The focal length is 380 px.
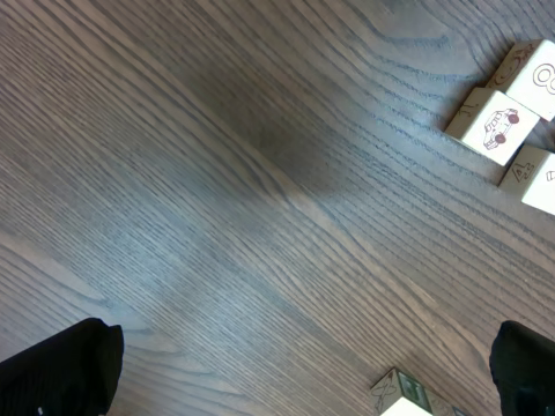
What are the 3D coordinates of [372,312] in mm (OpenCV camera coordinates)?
(70, 77, 272)

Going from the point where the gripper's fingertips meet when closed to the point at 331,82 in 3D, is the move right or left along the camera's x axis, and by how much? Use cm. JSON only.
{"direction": "right", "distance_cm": 2.9}

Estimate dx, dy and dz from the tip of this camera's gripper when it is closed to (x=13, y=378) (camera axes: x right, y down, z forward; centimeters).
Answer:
(-4.8, -0.5, -2.9)

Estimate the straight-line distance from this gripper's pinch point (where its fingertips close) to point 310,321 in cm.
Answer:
19.1

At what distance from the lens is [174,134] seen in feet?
0.784

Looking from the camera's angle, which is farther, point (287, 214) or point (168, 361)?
point (168, 361)

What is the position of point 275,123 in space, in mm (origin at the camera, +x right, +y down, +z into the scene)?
(-1, -52, 232)

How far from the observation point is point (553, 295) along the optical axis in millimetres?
257

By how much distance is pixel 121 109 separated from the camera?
9.30 inches

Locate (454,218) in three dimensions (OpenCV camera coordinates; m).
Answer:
(0.118, 0.007, 0.243)

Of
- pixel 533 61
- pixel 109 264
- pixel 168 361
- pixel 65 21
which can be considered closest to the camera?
pixel 533 61

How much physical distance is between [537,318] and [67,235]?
0.342 m

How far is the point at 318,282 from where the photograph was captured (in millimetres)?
266

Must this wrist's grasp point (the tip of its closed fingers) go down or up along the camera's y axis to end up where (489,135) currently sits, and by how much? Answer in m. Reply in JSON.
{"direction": "up", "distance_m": 0.073}

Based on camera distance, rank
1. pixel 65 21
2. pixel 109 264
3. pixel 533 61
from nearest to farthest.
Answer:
pixel 533 61
pixel 65 21
pixel 109 264

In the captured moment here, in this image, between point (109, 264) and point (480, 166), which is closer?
point (480, 166)

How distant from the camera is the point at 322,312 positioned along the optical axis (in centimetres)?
27.5

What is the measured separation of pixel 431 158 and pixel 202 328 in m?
0.204

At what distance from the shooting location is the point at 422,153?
23.1 centimetres

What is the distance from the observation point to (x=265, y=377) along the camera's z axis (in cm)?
29.9

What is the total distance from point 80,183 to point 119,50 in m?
0.091

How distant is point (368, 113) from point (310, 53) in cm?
4.9

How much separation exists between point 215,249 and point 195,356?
0.317 feet

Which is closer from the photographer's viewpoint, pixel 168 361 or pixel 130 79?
pixel 130 79

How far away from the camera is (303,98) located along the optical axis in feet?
0.739

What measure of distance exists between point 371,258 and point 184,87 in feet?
0.540

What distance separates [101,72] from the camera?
230 millimetres
